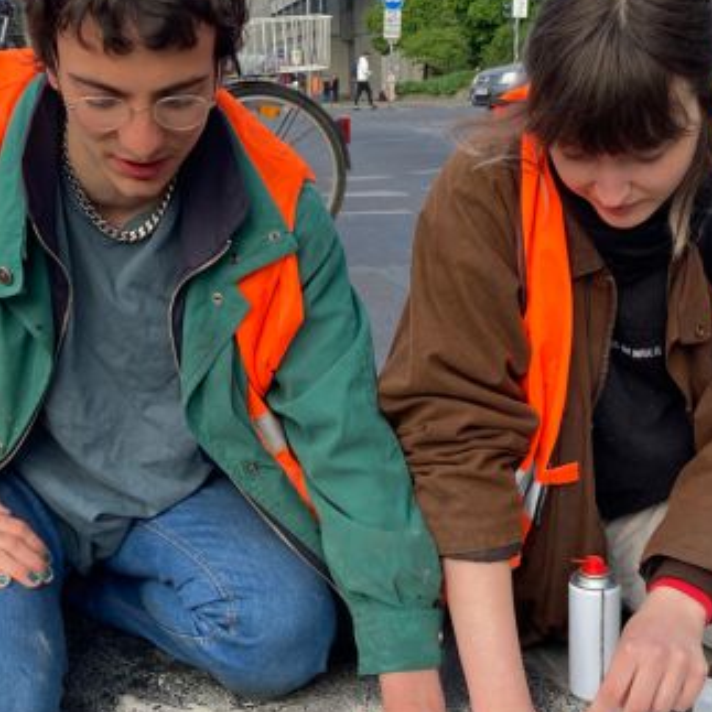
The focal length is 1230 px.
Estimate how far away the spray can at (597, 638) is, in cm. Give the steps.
Edge pixels: (594, 556), (594, 699)
Real span ≈ 23.9 cm
Apparent span = 699 − 556 = 143 px
Distance from the camera = focal length × real span ÷ apparent span = 1230 × 23.9 ÷ 143 = 205.6 cm
